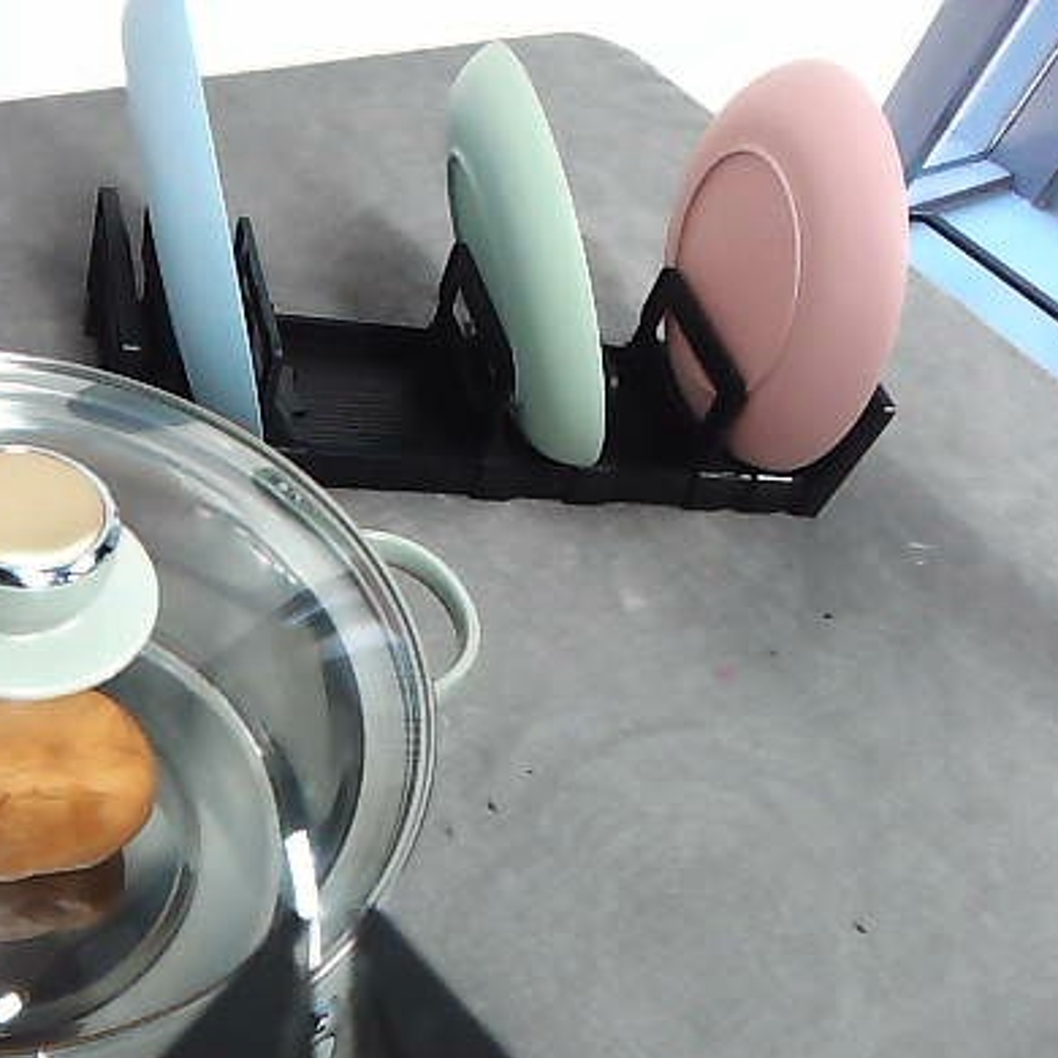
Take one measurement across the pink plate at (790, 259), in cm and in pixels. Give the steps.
Physical size ≈ 19.4 cm
Opposite edges: (786, 63), (786, 470)
Size in the image = 470 − 63 = 407 px
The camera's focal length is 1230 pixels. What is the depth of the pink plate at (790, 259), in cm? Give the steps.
Distance = focal length × physical size ÷ size in the image = 1230 × 19.4 ÷ 407 = 58.6 cm
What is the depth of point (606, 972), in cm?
47.8
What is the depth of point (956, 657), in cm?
65.8
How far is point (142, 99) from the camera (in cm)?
45.0
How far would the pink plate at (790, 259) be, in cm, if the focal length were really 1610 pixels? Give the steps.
Distance = focal length × physical size ÷ size in the image = 1610 × 19.4 ÷ 407 = 76.7 cm
